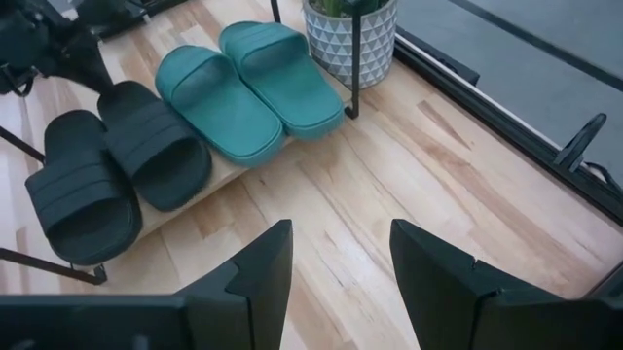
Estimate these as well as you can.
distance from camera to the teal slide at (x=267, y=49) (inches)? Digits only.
16.5
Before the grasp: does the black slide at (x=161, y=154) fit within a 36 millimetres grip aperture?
No
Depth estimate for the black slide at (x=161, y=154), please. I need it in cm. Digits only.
36.7
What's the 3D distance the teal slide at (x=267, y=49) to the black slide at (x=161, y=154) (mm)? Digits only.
192
